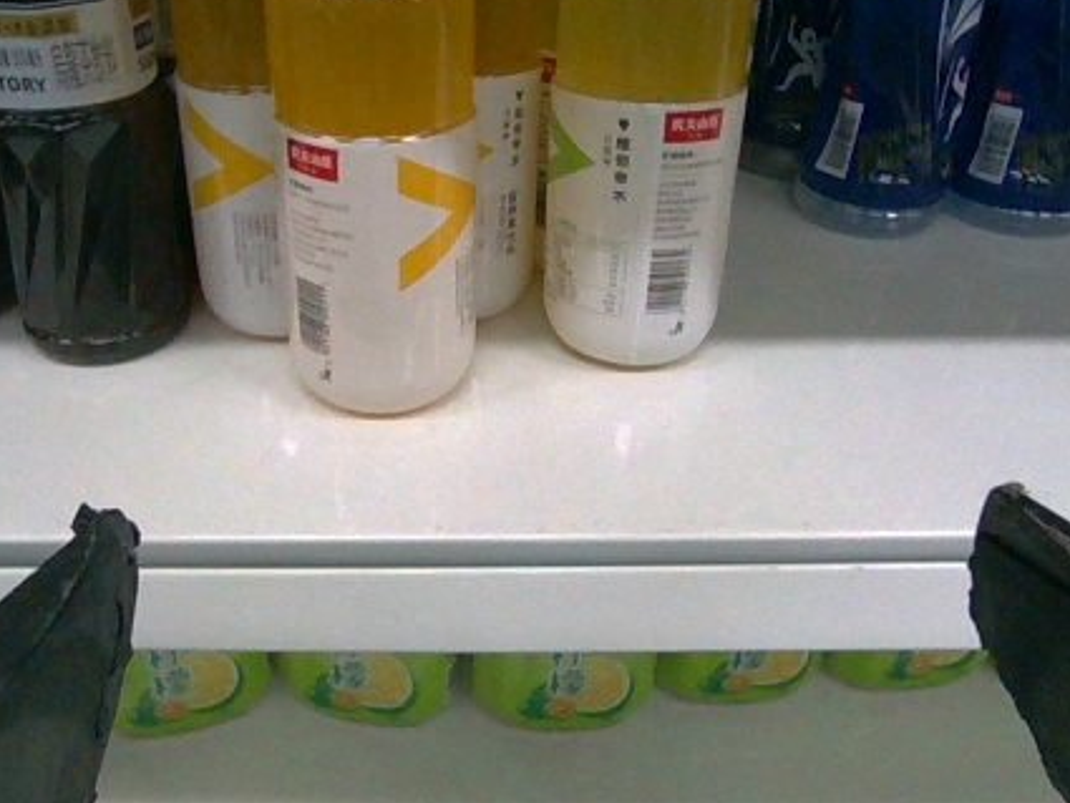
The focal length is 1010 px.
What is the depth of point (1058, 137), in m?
0.46
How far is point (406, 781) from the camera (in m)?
0.51
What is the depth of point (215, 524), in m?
0.30
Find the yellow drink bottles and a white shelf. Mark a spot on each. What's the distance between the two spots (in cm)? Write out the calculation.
Yellow drink bottles: at (378, 106), depth ≈ 29.0 cm
White shelf: at (461, 502), depth ≈ 31.1 cm
Offset across the image ≈ 12.0 cm
Depth offset = 31.1 − 29.0 = 2.1 cm
Straight-line distance = √(offset across the image² + depth offset²) = √(12.0² + 2.1²) = 12.2 cm
